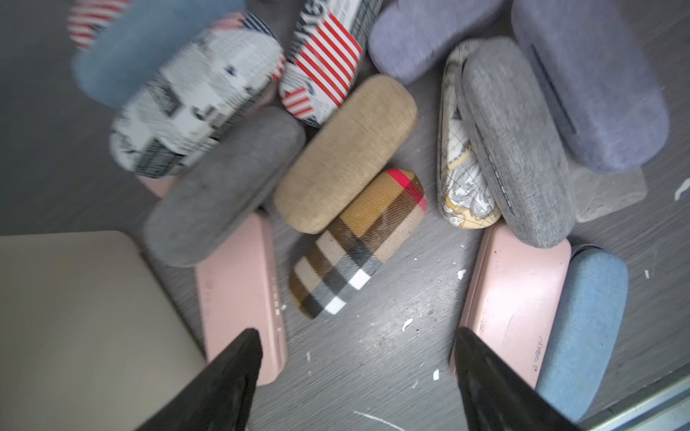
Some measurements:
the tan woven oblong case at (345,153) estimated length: 15 centimeters
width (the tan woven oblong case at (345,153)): 6 centimeters
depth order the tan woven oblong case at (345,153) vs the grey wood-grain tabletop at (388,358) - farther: the grey wood-grain tabletop
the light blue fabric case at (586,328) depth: 23 centimeters
